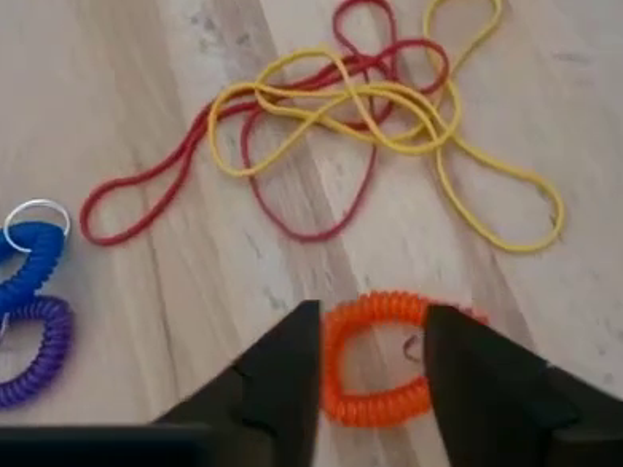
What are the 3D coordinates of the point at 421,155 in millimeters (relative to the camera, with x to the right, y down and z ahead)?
(40, -28, 186)

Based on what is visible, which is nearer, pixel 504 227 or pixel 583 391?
pixel 583 391

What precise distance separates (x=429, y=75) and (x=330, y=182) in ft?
0.182

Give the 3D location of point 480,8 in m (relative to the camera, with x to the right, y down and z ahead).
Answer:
(0.065, -0.087, 0.197)

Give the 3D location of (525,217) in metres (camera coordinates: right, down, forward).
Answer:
(0.072, -0.005, 0.171)

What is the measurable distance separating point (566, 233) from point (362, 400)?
0.086m

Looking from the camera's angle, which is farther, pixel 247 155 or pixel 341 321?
pixel 247 155

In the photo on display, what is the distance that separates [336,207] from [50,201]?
0.403ft

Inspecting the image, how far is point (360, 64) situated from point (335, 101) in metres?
0.020

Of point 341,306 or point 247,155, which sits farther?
point 247,155

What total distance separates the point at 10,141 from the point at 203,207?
106mm

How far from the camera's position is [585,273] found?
162 millimetres

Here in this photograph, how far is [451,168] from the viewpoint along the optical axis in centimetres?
18.2

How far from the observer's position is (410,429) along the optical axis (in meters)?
0.162

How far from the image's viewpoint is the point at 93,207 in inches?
8.41

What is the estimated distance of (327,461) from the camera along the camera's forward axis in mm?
165

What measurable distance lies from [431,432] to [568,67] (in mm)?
135

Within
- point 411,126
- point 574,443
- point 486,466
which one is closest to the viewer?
point 574,443

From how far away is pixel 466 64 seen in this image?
19.2cm

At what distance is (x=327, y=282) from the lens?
182 mm

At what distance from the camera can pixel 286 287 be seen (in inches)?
7.27

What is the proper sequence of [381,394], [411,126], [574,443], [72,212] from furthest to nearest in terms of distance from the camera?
[72,212] → [411,126] → [381,394] → [574,443]

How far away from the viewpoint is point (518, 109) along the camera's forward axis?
18.2cm
